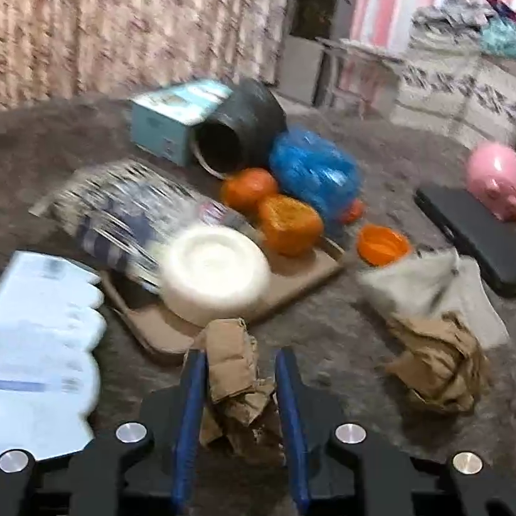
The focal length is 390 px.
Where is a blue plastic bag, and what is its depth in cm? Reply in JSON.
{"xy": [310, 167], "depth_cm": 26.6}
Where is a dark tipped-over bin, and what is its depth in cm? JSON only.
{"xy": [233, 139], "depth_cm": 31.7}
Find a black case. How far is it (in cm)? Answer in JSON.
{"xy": [509, 267], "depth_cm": 26.5}
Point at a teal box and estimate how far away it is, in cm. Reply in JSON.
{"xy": [164, 117], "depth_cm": 31.4}
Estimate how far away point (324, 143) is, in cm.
27.3
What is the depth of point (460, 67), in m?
1.60
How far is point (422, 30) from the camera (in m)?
1.68
